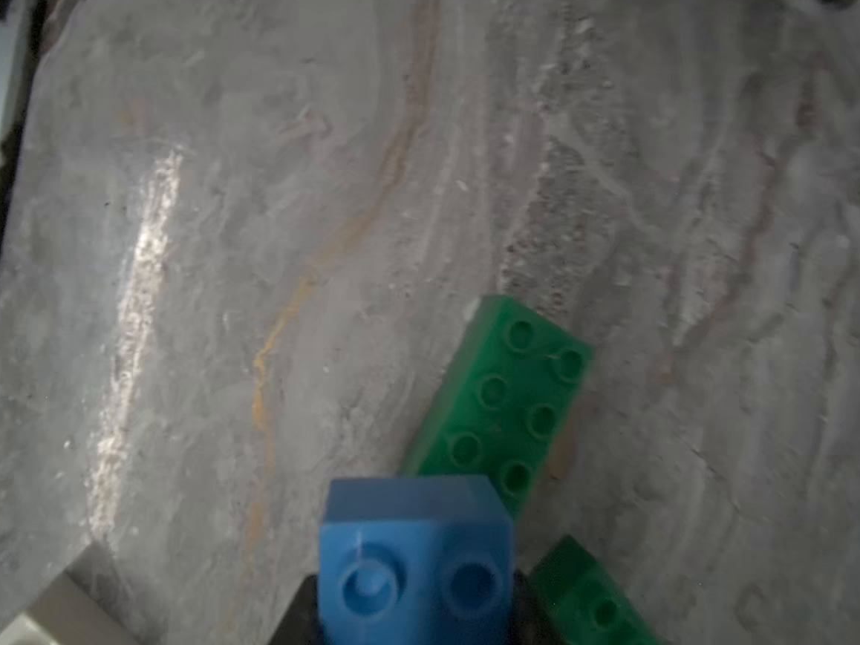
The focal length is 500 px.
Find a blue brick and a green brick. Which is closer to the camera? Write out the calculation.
Blue brick: at (414, 539), depth: about 7.6 cm
Green brick: at (494, 421), depth: about 13.4 cm
Depths: 7.6 < 13.4
Closer to the camera: blue brick
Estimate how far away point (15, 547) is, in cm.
13.2
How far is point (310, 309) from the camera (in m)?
0.143
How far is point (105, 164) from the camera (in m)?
0.132
